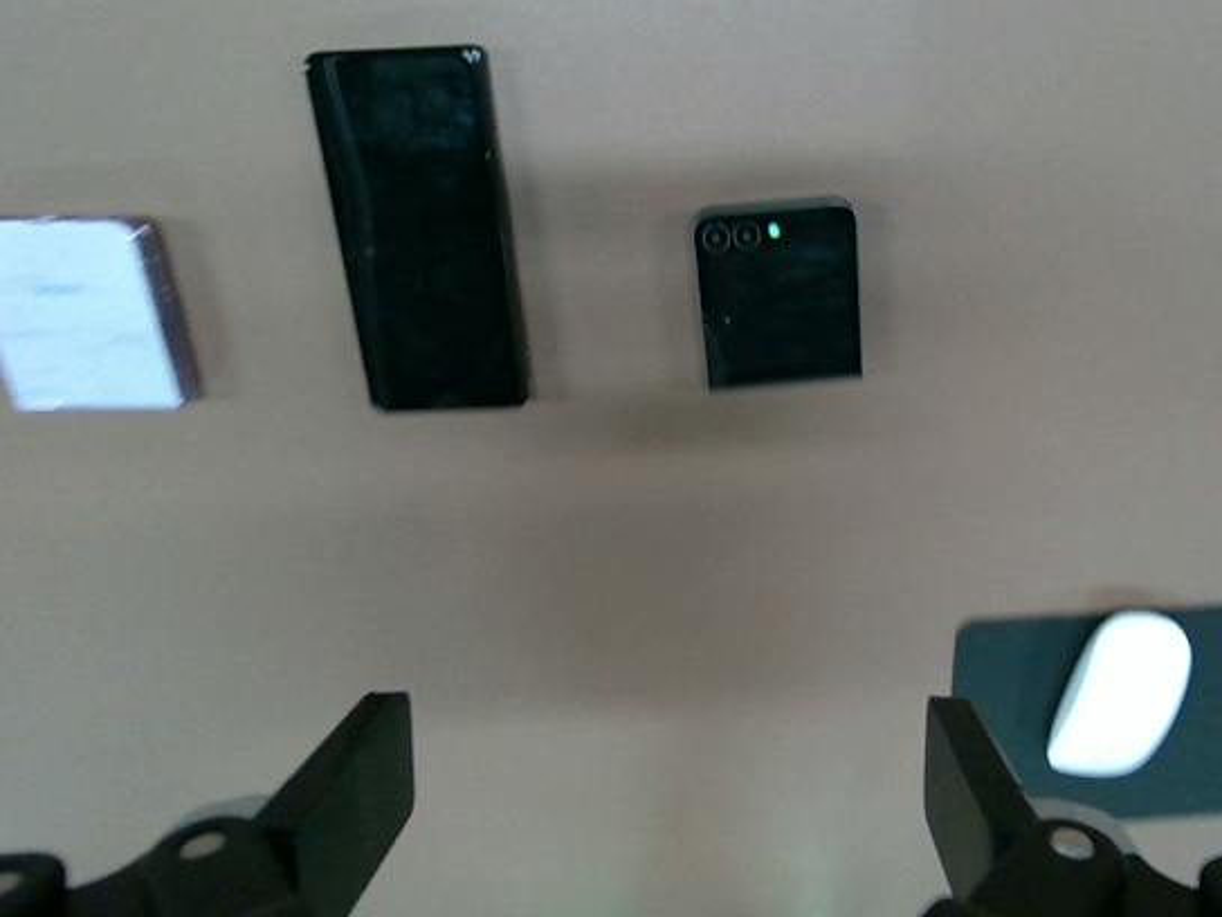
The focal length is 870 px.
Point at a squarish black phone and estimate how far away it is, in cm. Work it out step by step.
Position in the image: (776, 264)
Edge pixels: (771, 202), (788, 381)
Apparent span = √((788 − 771)² + (381 − 202)²) = 180 px
Physical span ≈ 8.2 cm
Distance = focal length × physical span / apparent span = 870 × 8.2 / 180 = 39.6 cm
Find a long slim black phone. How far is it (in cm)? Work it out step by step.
Position in the image: (400, 113)
Edge pixels: (395, 51), (445, 407)
Apparent span = √((445 − 395)² + (407 − 51)²) = 359 px
Physical span ≈ 15.3 cm
Distance = focal length × physical span / apparent span = 870 × 15.3 / 359 = 37.1 cm
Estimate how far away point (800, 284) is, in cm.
38.4
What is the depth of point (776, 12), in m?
0.350
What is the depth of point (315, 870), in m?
0.116
